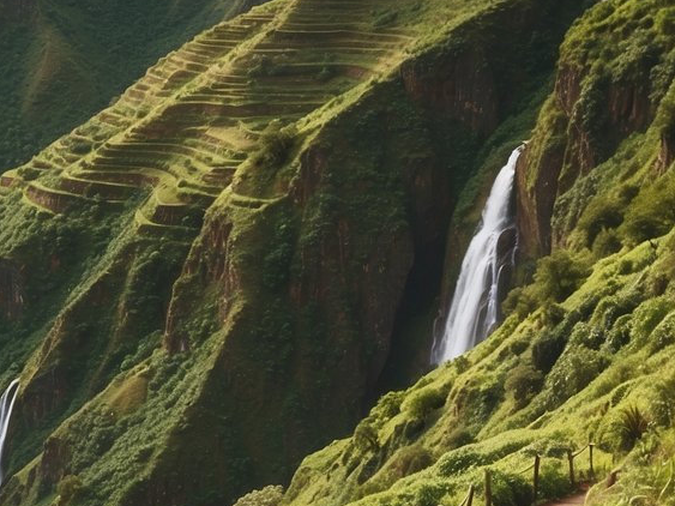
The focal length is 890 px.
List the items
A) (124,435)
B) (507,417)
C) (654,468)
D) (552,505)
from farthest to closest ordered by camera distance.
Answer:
(124,435), (507,417), (552,505), (654,468)

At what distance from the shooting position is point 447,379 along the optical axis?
42484 mm

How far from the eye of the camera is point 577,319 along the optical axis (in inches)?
1291

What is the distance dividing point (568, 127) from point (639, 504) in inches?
1925

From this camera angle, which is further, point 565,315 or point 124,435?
point 124,435

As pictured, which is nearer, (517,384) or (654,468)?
(654,468)

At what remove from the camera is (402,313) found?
74.2 metres

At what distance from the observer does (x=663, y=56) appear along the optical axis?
51.2 metres

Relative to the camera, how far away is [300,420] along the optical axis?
66.6m

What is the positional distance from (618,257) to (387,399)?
632 inches

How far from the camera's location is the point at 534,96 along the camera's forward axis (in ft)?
265

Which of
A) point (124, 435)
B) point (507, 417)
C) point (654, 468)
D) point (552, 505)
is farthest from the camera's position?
point (124, 435)

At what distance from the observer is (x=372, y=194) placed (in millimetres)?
73450

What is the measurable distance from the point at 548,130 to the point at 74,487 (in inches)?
1614

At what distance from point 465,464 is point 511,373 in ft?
32.5

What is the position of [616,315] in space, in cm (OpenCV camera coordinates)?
(857, 204, 2959)

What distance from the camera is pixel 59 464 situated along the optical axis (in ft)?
225

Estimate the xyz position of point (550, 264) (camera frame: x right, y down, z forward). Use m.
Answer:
(8.98, 0.57, 40.36)

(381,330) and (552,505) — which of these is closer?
(552,505)

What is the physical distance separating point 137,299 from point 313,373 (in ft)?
61.4

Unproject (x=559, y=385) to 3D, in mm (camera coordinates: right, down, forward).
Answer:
(6835, 4219, 29264)

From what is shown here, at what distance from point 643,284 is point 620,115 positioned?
91.3 feet

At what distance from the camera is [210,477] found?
62.0m
